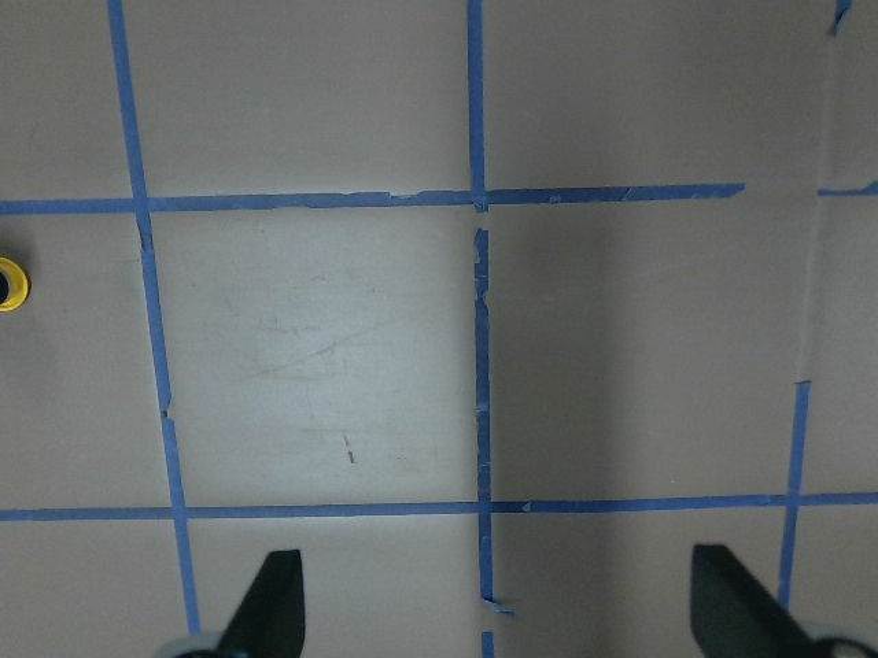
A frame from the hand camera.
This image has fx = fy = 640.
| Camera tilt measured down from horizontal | 77° |
